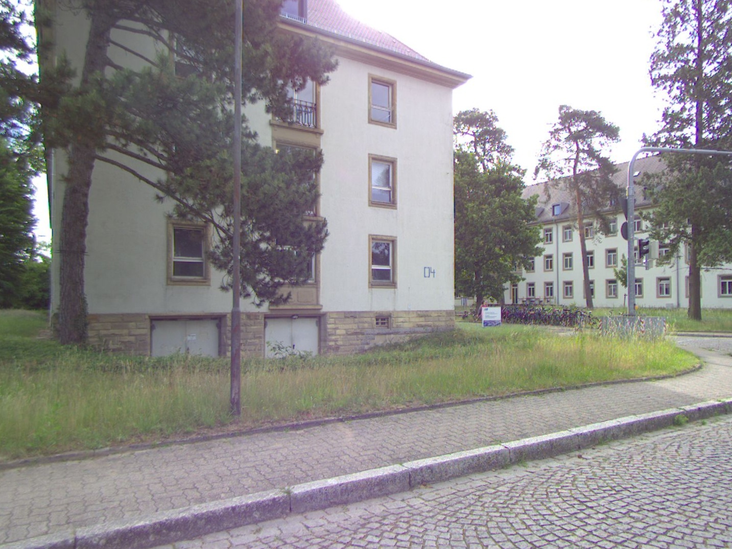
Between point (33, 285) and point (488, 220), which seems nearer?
point (488, 220)

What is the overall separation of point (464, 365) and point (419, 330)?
14.1 m

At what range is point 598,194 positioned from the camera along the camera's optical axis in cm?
4999

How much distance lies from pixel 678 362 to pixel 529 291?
61.9m

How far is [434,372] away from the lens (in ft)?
26.8

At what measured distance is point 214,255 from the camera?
11.2 metres

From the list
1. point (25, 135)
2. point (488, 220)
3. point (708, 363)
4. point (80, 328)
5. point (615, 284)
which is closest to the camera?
point (25, 135)

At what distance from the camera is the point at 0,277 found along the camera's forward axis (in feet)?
137

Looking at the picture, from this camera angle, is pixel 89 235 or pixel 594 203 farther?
pixel 594 203

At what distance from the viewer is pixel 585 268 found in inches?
2479

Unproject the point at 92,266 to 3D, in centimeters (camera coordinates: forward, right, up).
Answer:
(1635, -900, 26)

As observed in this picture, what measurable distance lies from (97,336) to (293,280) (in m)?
8.47

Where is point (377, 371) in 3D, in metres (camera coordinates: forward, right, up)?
(8.68, 0.20, -1.61)

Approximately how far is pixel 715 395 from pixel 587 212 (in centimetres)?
4970

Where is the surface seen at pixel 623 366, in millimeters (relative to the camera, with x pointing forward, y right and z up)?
(9733, 4940, -1702)

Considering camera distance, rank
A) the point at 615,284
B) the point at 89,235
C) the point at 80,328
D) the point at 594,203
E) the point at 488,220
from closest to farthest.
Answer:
the point at 80,328 → the point at 89,235 → the point at 488,220 → the point at 594,203 → the point at 615,284

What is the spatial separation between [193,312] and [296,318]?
4.21 meters

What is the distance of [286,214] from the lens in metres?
12.7

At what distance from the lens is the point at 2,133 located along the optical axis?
7.40 m

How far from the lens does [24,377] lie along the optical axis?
7.17m

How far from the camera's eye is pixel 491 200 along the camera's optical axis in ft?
122

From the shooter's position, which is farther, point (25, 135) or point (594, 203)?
point (594, 203)

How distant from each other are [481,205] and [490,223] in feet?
5.51
